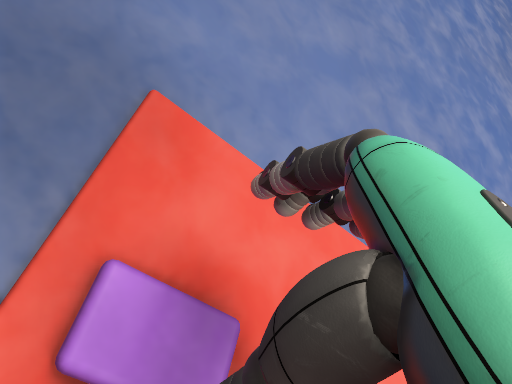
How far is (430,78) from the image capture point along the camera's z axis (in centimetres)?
58.9

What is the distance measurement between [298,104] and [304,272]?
162 mm

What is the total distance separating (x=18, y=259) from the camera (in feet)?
0.738

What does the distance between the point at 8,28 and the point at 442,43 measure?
59.5 centimetres

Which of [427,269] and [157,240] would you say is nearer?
[427,269]

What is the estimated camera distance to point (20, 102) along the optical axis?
0.256m

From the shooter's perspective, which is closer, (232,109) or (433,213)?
(433,213)

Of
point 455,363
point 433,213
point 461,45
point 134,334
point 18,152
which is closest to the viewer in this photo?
point 455,363

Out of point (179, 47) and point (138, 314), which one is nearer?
point (138, 314)

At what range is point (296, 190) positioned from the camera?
0.625ft

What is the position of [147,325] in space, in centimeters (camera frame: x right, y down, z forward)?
(-5.7, 7.0, 22.8)

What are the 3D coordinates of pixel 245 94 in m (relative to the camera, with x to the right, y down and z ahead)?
(-0.009, -0.082, 0.369)

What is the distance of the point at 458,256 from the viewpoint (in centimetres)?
8.5

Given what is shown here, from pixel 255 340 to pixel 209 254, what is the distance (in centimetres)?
6.2

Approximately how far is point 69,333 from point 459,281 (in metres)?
0.189

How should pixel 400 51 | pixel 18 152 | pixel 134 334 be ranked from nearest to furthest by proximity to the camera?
1. pixel 134 334
2. pixel 18 152
3. pixel 400 51

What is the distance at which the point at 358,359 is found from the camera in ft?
0.315

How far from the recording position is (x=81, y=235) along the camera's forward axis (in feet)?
0.787

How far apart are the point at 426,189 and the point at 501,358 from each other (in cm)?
4.3

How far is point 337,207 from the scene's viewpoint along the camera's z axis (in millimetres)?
212

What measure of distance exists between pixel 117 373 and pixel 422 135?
43.3 centimetres

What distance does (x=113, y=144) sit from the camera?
0.273 meters

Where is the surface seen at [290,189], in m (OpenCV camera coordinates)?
(0.015, -0.001, 0.191)
